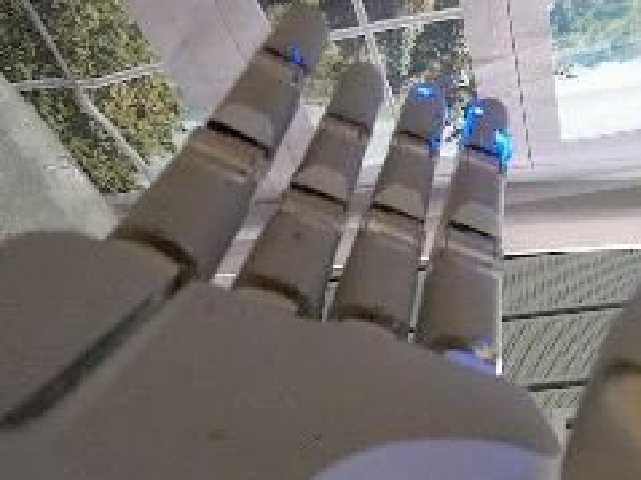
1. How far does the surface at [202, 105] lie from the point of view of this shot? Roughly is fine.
Its depth is about 85 cm.
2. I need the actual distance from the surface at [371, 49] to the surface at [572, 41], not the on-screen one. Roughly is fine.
Approximately 24 cm.
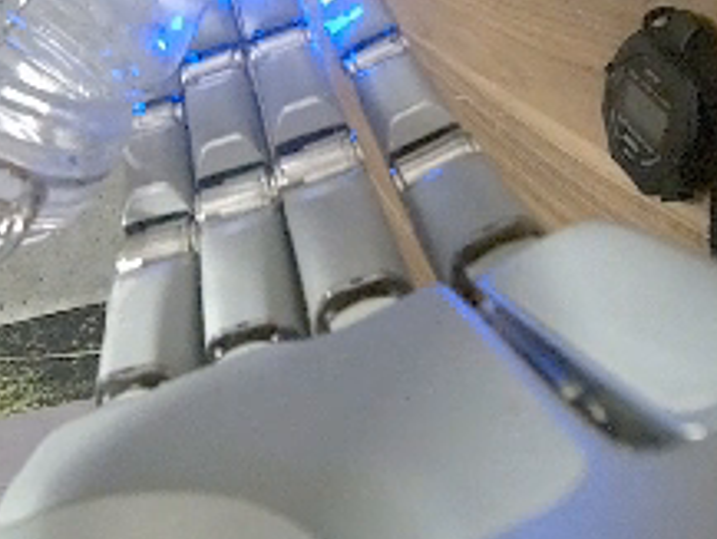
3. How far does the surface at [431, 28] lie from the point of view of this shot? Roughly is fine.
Its depth is about 61 cm.
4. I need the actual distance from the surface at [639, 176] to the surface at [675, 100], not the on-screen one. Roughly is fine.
Approximately 4 cm.
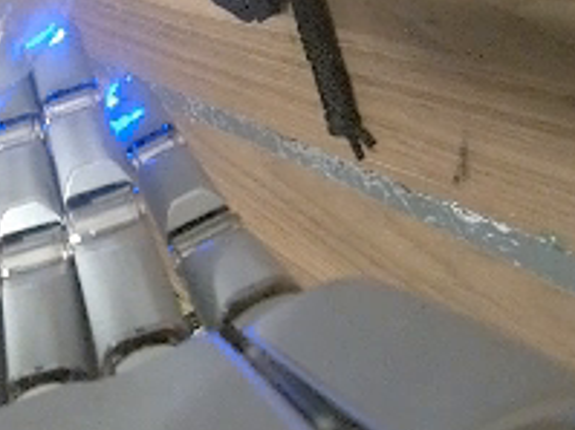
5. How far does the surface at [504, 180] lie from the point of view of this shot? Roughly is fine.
Its depth is about 32 cm.
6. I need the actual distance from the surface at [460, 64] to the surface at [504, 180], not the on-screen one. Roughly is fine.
Approximately 5 cm.
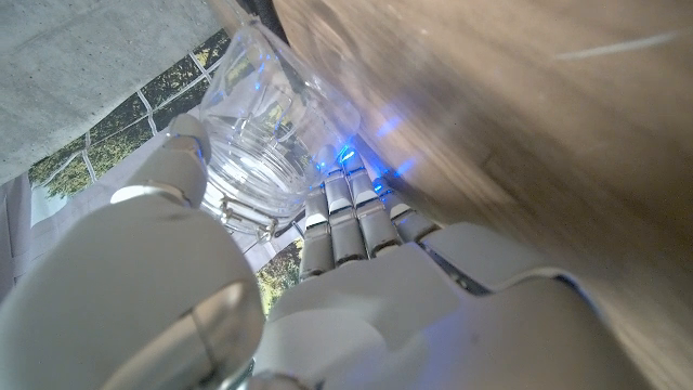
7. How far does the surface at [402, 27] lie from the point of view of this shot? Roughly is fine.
Its depth is about 8 cm.
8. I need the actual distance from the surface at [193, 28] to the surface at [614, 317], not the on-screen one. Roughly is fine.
Approximately 102 cm.
